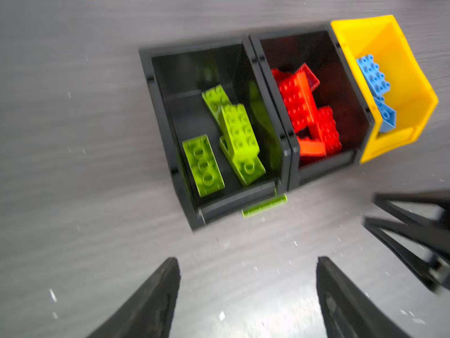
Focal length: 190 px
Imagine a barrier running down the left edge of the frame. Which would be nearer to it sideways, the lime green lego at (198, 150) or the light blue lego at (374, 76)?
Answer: The lime green lego
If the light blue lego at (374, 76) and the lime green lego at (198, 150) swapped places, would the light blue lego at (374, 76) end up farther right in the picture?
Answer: No
